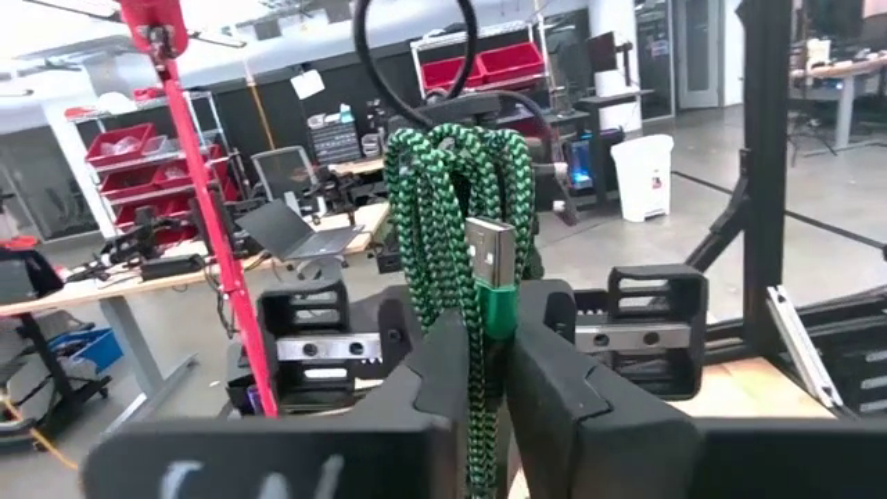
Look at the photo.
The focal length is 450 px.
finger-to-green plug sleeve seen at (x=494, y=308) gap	1.7cm
